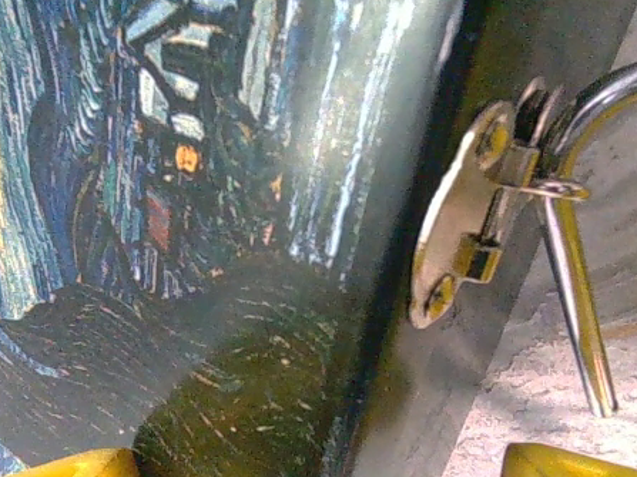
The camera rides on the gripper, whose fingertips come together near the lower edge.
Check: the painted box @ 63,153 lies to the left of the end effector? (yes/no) yes
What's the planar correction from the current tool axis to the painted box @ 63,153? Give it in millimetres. left: 34 millimeters / up: 52 millimeters
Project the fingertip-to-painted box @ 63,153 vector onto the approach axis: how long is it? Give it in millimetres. 6 millimeters
